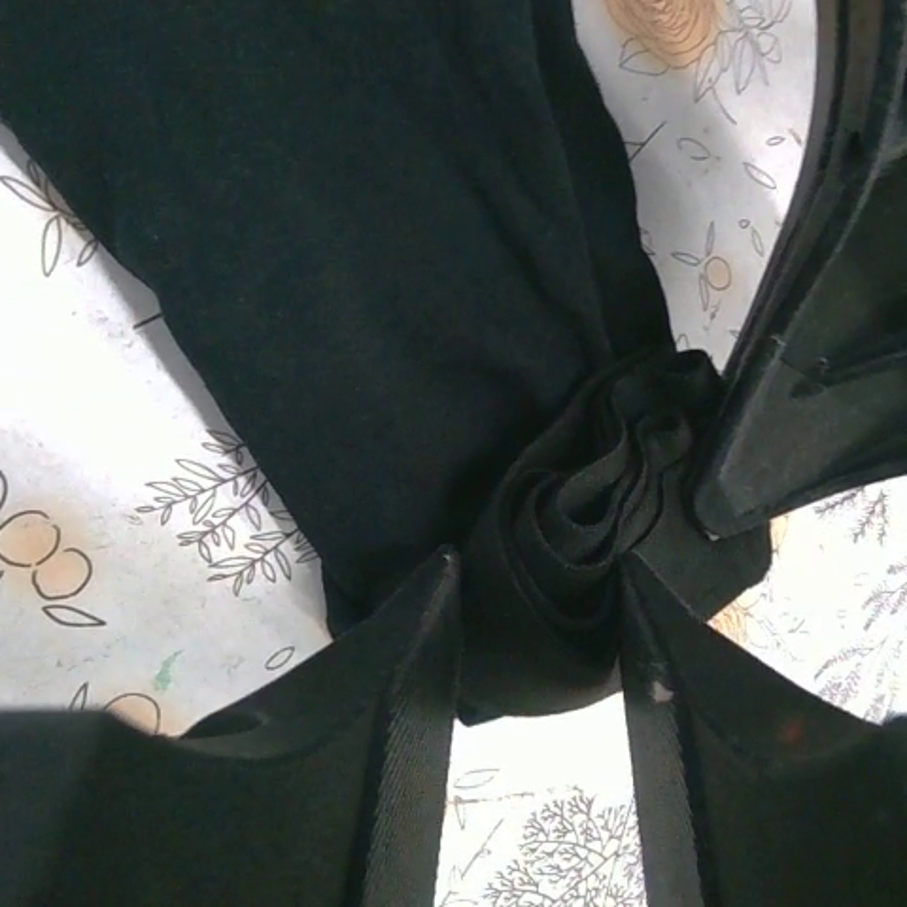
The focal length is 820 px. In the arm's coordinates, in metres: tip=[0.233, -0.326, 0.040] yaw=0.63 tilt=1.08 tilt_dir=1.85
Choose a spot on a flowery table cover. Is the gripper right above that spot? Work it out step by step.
Flowery table cover: at (29, 547)
Spot straight below the gripper: (542, 564)
Error right in the image ≈ -0.080 m
Error up in the image ≈ 0.003 m
Image right, in the arm's axes = (cos(yaw), sin(yaw)) = (cos(0.63), sin(0.63)) = (0.808, 0.589)
Image up, in the arm's axes = (-sin(yaw), cos(yaw)) = (-0.589, 0.808)
Move = error right · image right + error up · image up = -0.080 · (0.808, 0.589) + 0.003 · (-0.589, 0.808) = (-0.066, -0.045) m
New position = tip + move = (0.233, -0.326) + (-0.066, -0.045) = (0.167, -0.371) m
Distance to move = √((-0.066)² + (-0.045)²) = 0.080 m
Lined up (within 0.02 m)? 0.080 ≥ 0.02, so no
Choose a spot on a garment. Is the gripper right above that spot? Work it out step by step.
Garment: at (341, 165)
Spot straight below the gripper: (542, 564)
Error right in the image ≈ -0.035 m
Error up in the image ≈ 0.075 m
Image right, in the arm's axes = (cos(yaw), sin(yaw)) = (cos(0.63), sin(0.63)) = (0.808, 0.589)
Image up, in the arm's axes = (-sin(yaw), cos(yaw)) = (-0.589, 0.808)
Move = error right · image right + error up · image up = -0.035 · (0.808, 0.589) + 0.075 · (-0.589, 0.808) = (-0.072, 0.040) m
New position = tip + move = (0.233, -0.326) + (-0.072, 0.040) = (0.161, -0.286) m
Distance to move = √((-0.072)² + 0.040²) = 0.082 m
Lined up (within 0.02 m)? 0.082 ≥ 0.02, so no
